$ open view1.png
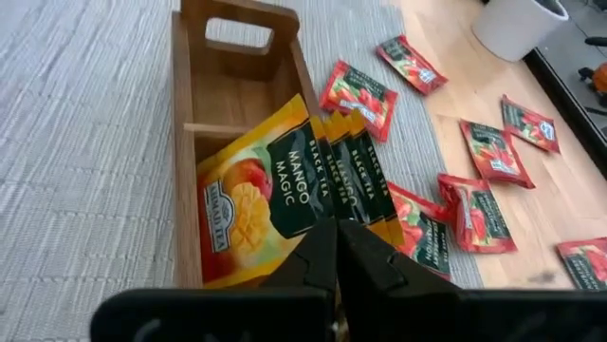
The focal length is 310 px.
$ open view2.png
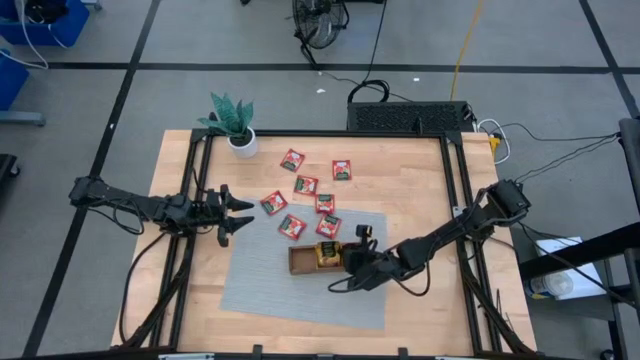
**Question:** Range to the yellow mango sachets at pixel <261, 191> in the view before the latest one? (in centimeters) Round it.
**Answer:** 14 cm

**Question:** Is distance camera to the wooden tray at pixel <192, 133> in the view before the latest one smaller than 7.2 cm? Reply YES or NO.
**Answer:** NO

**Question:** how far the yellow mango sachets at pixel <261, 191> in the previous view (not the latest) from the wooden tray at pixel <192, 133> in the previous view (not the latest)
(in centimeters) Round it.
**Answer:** 4 cm

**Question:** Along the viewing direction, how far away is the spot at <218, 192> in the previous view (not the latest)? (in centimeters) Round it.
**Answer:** 14 cm

